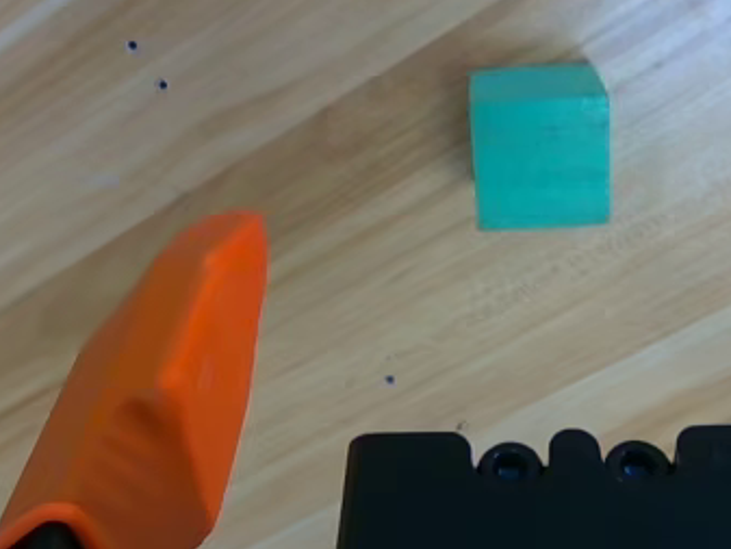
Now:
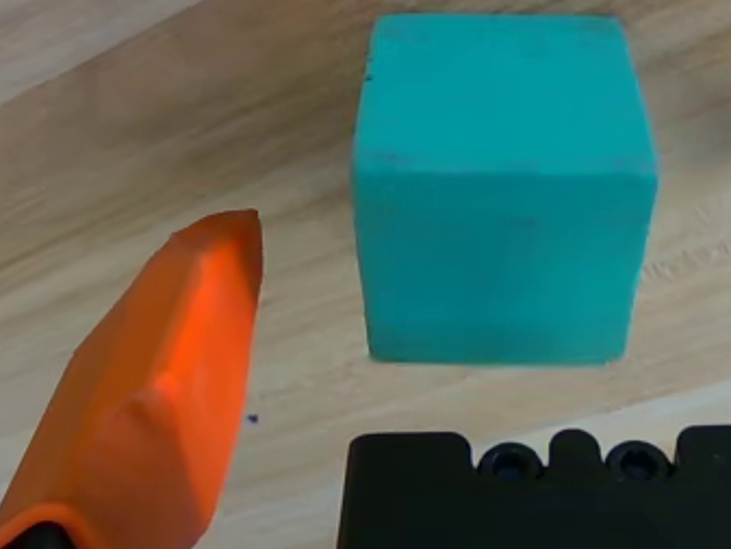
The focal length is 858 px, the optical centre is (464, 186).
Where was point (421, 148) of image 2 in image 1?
[498, 96]
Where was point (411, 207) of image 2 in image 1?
[495, 121]
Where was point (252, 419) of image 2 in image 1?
[389, 383]
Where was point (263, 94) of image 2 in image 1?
[411, 122]
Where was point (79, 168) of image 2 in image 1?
[307, 177]
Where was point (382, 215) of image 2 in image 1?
[482, 126]
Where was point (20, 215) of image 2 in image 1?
[269, 213]
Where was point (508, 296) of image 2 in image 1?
[545, 174]
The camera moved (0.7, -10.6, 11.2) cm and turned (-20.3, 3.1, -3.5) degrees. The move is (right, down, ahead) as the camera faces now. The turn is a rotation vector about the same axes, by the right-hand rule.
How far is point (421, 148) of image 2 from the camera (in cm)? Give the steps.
Match in image 1: (498, 96)
Lens distortion: small
With the camera's turn undone = (498, 96) rotated by (20.3, -3.1, 3.5) degrees = (468, -236)
Parallax in y = -236 − 148 = -384 px
Pixels from centre = -236 − 186 = -422 px
Depth = (focal length × move down − pixels from centre × move ahead) / parallax = (858 × (-10.6) − (-422) × 11.2) / (-384) = (-9094.8 − (-4726.4)) / (-384) = -4368.4 / (-384) = 11.4 cm
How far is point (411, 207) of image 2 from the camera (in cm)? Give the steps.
Match in image 1: (495, 121)
Lens distortion: small
With the camera's turn undone = (495, 121) rotated by (20.3, -3.1, 3.5) degrees = (463, -206)
Parallax in y = -206 − 207 = -413 px
Pixels from centre = -206 − 186 = -392 px
Depth = (focal length × move down − pixels from centre × move ahead) / parallax = (858 × (-10.6) − (-392) × 11.2) / (-413) = (-9094.8 − (-4390.4)) / (-413) = -4704.4 / (-413) = 11.4 cm
